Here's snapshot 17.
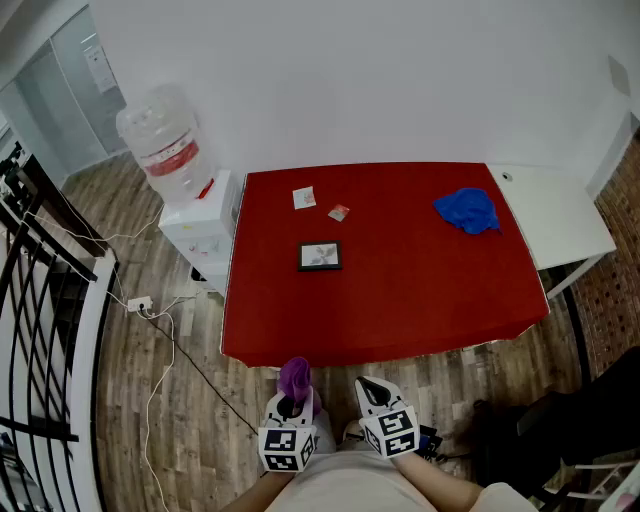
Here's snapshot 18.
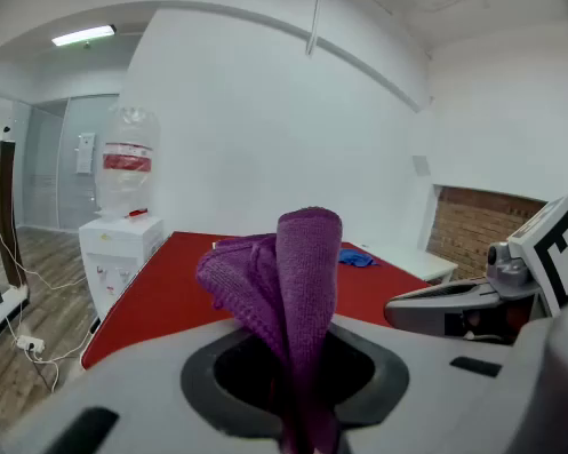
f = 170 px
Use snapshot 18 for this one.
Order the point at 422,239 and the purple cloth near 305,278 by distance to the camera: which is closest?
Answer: the purple cloth near 305,278
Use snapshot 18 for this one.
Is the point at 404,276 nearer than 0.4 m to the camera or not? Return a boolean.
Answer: false
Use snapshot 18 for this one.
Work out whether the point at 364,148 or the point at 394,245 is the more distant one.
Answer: the point at 394,245
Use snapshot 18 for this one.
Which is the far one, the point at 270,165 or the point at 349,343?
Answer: the point at 270,165
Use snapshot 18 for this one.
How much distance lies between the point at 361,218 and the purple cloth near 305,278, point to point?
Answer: roughly 1.374 m
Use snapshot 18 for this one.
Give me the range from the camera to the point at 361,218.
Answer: roughly 1.306 m
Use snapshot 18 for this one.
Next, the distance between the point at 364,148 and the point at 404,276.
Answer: roughly 0.935 m
